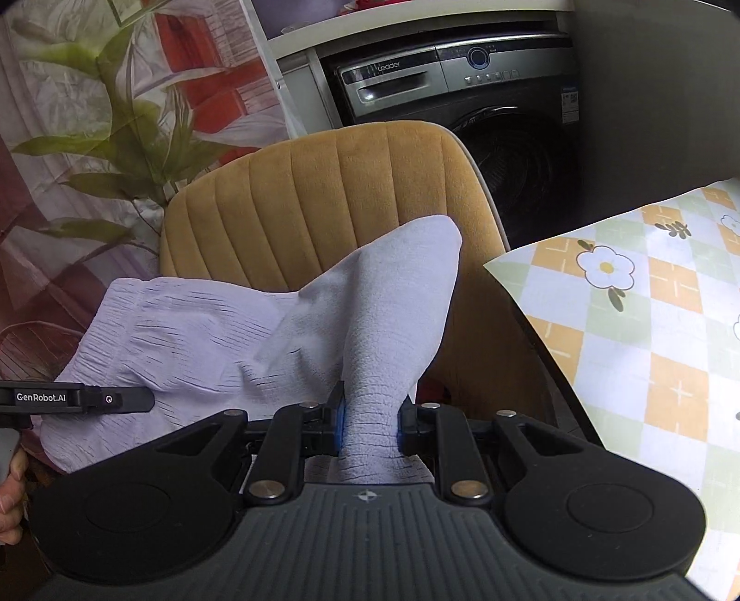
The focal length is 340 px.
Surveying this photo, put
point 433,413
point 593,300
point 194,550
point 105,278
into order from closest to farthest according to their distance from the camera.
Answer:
point 194,550 → point 433,413 → point 593,300 → point 105,278

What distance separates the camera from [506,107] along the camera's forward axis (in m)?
0.619

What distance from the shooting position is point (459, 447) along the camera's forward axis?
0.072 metres

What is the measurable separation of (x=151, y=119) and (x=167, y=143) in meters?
0.040

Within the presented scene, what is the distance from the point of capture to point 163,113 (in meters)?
0.321

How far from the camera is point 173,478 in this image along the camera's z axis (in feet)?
0.177

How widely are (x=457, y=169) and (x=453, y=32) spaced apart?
1.725ft

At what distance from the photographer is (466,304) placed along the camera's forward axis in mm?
305

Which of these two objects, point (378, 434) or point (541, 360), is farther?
point (541, 360)

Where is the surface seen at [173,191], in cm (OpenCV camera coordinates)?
(-25.4, -15.2, 39.3)

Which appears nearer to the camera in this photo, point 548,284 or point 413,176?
point 548,284

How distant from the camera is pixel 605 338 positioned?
0.189 meters

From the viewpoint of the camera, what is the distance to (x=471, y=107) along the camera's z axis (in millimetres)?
619

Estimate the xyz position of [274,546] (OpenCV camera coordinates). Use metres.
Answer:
(-0.014, 0.036, 0.042)

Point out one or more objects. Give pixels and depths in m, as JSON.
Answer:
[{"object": "flower-checked desk", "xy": [648, 324], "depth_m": 0.182}]

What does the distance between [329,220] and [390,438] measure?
0.263 meters

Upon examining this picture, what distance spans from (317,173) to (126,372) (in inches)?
9.64

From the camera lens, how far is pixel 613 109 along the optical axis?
533mm
